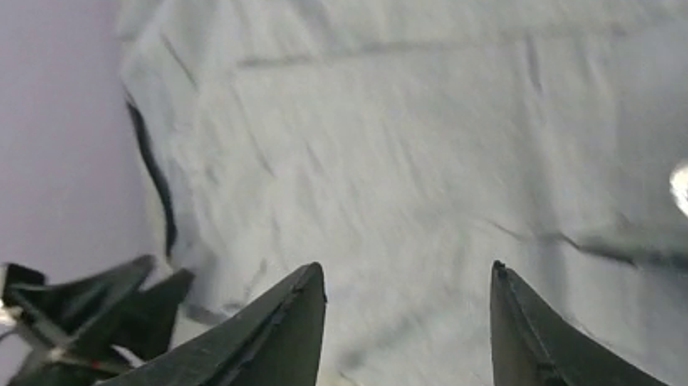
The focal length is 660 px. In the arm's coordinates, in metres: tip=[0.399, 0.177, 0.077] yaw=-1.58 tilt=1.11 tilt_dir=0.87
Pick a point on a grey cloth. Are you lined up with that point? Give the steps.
Grey cloth: at (438, 36)
Going straight down, the gripper lands at: (609, 231)
Error right in the picture ~ -0.082 m
Error up in the picture ~ 0.050 m
Picture right, in the arm's axes = (cos(yaw), sin(yaw)) = (cos(-1.58), sin(-1.58)) = (-0.009, -1.000)
Picture up, in the arm's axes = (-sin(yaw), cos(yaw)) = (1.000, -0.009)
Move = error right * picture right + error up * picture up = -0.082 * (-0.009, -1.000) + 0.050 * (1.000, -0.009) = (0.051, 0.082) m
Goal = tip + move = (0.399, 0.177) + (0.051, 0.082) = (0.450, 0.259) m
Distance to move = sqrt(0.051**2 + 0.082**2) = 0.097 m
Lined up (within 0.02 m)? 0.097 >= 0.02, so no
